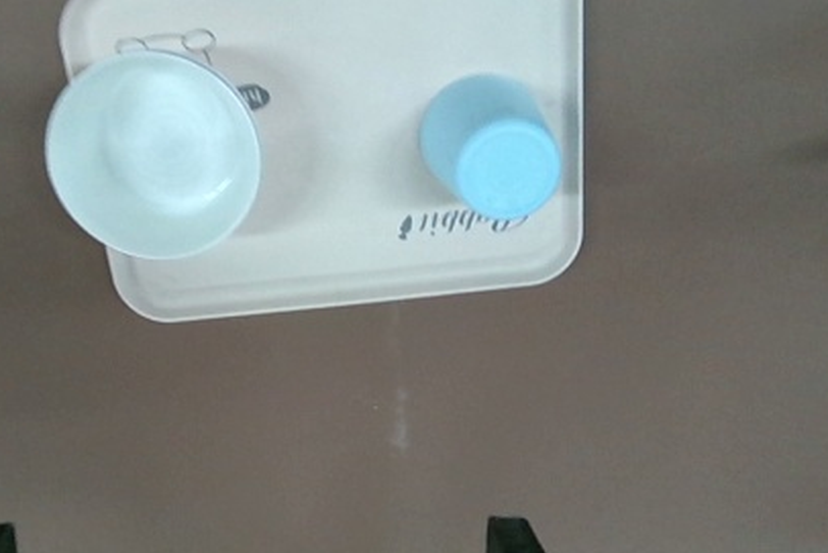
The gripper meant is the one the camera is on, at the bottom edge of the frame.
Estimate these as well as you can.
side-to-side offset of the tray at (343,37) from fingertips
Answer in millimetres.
right by 32 millimetres
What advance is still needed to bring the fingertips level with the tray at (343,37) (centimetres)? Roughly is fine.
approx. 32 centimetres
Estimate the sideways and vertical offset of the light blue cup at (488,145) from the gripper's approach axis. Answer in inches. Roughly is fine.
right by 4 inches / up by 3 inches
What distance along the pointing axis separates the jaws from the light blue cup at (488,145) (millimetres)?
approx. 240 millimetres
